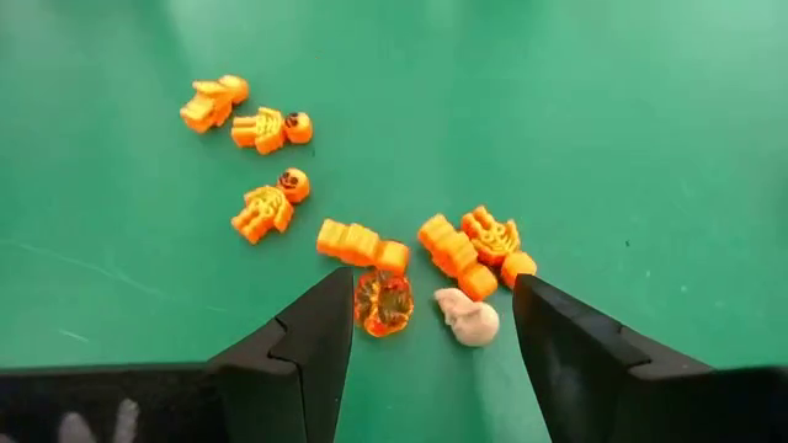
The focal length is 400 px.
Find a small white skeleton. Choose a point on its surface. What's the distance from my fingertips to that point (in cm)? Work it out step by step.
Where the fingertips would meet: at (433, 290), depth ~ 10.9 cm
Small white skeleton: at (472, 315), depth ~ 14.0 cm
Ahead = object depth - fingertip depth = 14.0 - 10.9 = 3.1 cm
Right of the fingertips ~ 1.7 cm
Down from the fingertips ~ 1.4 cm
Straight-line distance = sqrt(ahead**2 + right**2 + down**2) = sqrt(3.1**2 + 1.7**2 + 1.4**2) = 3.8 cm
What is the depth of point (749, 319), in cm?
14.8
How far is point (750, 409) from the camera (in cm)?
4.1
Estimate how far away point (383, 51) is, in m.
0.219
